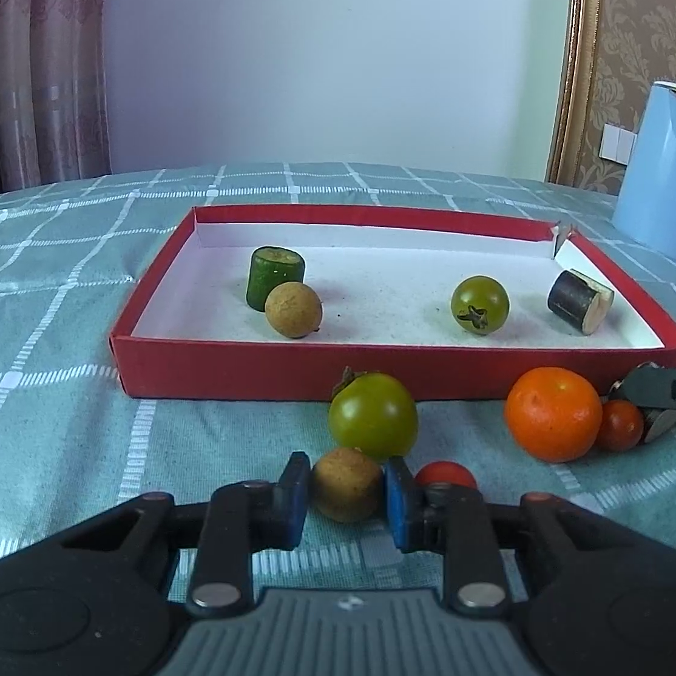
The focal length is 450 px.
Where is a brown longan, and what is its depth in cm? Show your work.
Location: (348, 485)
Edge pixels: (345, 523), (349, 449)
Apparent size = √((349 − 345)² + (523 − 449)²) = 74 px
Actual size ≈ 2.4 cm
Depth = focal length × actual size ÷ apparent size = 450 × 2.4 ÷ 74 = 14.6 cm
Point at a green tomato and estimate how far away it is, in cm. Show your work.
Location: (479, 304)
Edge pixels: (479, 275), (479, 335)
Apparent size = 335 − 275 = 60 px
Actual size ≈ 3.4 cm
Depth = focal length × actual size ÷ apparent size = 450 × 3.4 ÷ 60 = 25.5 cm
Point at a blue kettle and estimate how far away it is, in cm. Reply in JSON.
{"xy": [669, 172], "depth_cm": 43.1}
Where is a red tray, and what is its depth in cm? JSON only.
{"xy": [266, 372], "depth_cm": 18.8}
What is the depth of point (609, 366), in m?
0.202
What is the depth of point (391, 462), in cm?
13.5
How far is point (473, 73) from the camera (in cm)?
92.3
